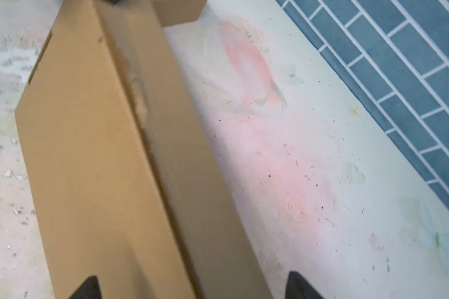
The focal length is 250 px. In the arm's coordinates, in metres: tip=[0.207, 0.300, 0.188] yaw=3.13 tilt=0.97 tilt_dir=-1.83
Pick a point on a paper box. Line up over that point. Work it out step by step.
Paper box: at (98, 162)
Going straight down, the gripper lands at: (174, 285)
Offset right in the picture ≈ -0.039 m
Offset up in the picture ≈ 0.061 m
Picture right, in the arm's axes = (cos(yaw), sin(yaw)) = (cos(3.13), sin(3.13)) = (-1.000, 0.012)
Picture up, in the arm's axes = (-sin(yaw), cos(yaw)) = (-0.012, -1.000)
Move = offset right * picture right + offset up * picture up = -0.039 * (-1.000, 0.012) + 0.061 * (-0.012, -1.000) = (0.038, -0.061) m
New position = tip + move = (0.207, 0.300) + (0.038, -0.061) = (0.245, 0.239) m
Distance to move = sqrt(0.038^2 + (-0.061)^2) = 0.072 m
Already lined up (within 0.02 m)? 0.072 >= 0.02, so no
